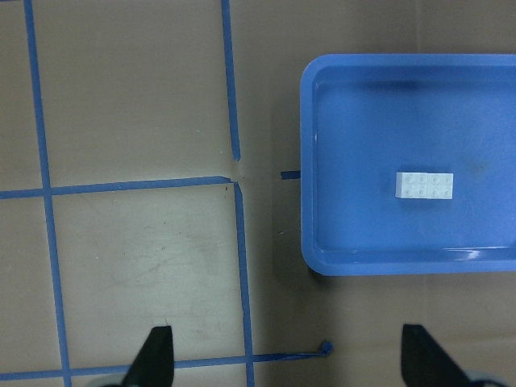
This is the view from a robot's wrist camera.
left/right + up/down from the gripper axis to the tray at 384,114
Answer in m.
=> The gripper should go 0.146m to the right and 0.126m up.
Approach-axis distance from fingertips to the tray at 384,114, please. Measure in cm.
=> 33.0cm in the pointing direction.
